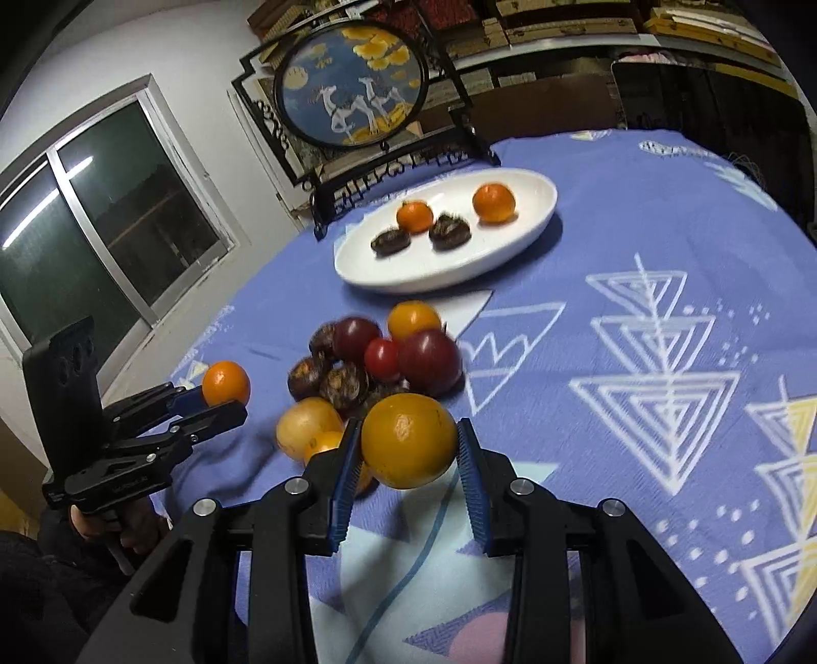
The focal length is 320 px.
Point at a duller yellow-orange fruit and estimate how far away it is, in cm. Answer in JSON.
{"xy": [409, 441], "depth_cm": 10.8}
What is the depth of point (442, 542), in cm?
12.5
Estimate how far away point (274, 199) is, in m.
1.385
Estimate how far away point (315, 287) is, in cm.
40.3
